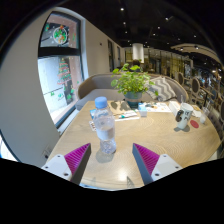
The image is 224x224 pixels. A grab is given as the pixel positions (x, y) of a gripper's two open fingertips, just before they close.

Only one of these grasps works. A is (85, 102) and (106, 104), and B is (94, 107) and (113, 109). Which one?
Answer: B

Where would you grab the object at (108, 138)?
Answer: [[89, 108], [114, 112]]

